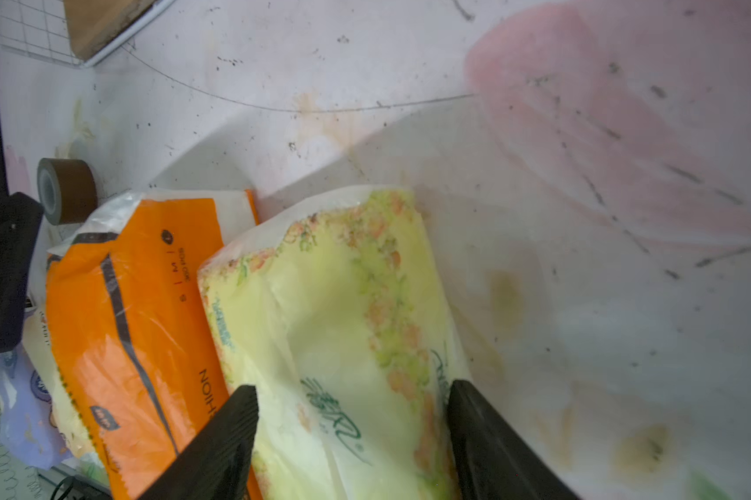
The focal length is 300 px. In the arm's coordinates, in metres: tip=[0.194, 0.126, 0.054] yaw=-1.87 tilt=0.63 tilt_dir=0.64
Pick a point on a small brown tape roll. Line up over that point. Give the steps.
Small brown tape roll: at (65, 177)
Where the gripper would land: (351, 399)
Offset right in the picture ~ -0.302 m
Offset up in the picture ~ 0.074 m
Picture right, in the arm's axes = (cos(yaw), sin(yaw)) = (cos(-1.87), sin(-1.87)) = (-0.295, -0.956)
Picture up, in the arm's axes = (-sin(yaw), cos(yaw)) = (0.956, -0.295)
Move = offset right * picture right + offset up * picture up = -0.302 * (-0.295, -0.956) + 0.074 * (0.956, -0.295) = (0.160, 0.267) m
New position = tip + move = (0.194, 0.126) + (0.160, 0.267) = (0.354, 0.393) m
Length of the move = sqrt(0.160**2 + 0.267**2) = 0.311 m
Already lined up (within 0.02 m)? 0.311 >= 0.02, so no
